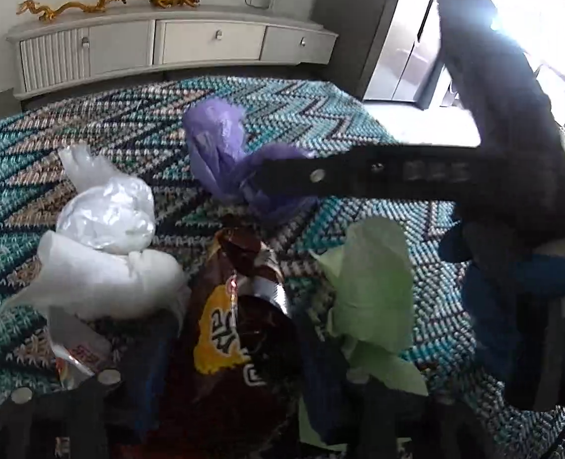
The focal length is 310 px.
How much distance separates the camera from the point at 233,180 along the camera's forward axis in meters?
0.160

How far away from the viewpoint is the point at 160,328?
0.293 ft

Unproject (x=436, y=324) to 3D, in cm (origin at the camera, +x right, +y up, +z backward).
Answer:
(9.4, -5.5, -16.0)

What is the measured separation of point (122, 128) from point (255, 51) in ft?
5.004

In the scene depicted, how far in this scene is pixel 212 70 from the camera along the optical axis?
1467 mm

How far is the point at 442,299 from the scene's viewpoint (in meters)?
0.175

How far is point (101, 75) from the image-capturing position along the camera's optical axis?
100.2cm

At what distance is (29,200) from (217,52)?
1465 millimetres

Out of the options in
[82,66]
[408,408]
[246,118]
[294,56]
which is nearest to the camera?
[408,408]

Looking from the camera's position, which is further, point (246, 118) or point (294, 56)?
point (294, 56)

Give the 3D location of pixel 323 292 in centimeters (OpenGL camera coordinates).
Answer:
(2.2, -3.2, -15.5)

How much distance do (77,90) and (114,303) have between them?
1423 mm

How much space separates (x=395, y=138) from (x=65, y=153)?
1.031 feet

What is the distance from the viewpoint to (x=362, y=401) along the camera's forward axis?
68 mm

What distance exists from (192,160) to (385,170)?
0.108 meters

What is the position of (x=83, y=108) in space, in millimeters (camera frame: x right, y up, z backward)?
(-164, 106, -203)

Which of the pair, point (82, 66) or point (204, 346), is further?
point (82, 66)

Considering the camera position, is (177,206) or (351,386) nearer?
(351,386)

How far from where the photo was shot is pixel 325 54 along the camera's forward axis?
1757 mm

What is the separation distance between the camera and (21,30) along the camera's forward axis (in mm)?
650

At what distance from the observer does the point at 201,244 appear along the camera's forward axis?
152 millimetres

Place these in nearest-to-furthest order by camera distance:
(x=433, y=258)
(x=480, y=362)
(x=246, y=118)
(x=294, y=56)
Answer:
1. (x=480, y=362)
2. (x=433, y=258)
3. (x=246, y=118)
4. (x=294, y=56)
